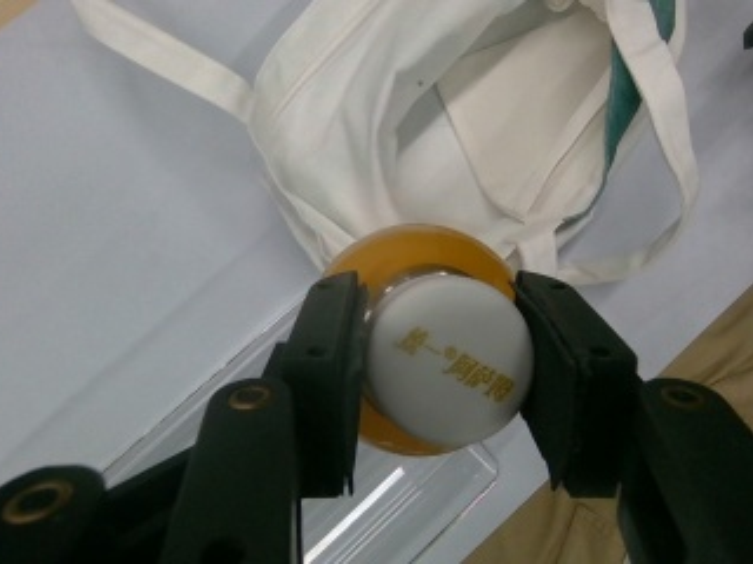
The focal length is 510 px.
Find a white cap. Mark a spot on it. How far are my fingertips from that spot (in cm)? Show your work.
Where the fingertips would meet: at (432, 316), depth: about 11.4 cm
White cap: at (448, 346), depth: about 9.0 cm
Forward = object depth - fingertip depth = 9.0 - 11.4 = -2.4 cm
Right of the fingertips: about 0.1 cm
Down from the fingertips: about 0.4 cm
Straight-line distance = sqrt(forward^2 + right^2 + down^2) = sqrt((-2.4)^2 + 0.1^2 + 0.4^2) = 2.4 cm
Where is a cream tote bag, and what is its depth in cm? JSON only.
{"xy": [542, 71], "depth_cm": 38.8}
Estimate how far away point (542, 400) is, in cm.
9.0
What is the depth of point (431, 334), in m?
0.089
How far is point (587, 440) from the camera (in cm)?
7.7
